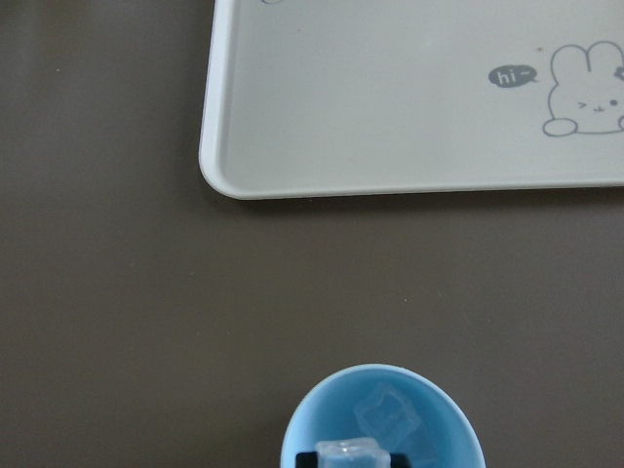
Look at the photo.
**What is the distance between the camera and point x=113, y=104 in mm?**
344 millimetres.

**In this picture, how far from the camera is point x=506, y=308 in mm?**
252 millimetres.

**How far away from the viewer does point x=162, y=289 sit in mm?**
296 millimetres.

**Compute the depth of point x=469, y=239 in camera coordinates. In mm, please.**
265 millimetres.

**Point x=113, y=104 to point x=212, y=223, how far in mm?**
132 millimetres.

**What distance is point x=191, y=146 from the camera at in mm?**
320 millimetres.

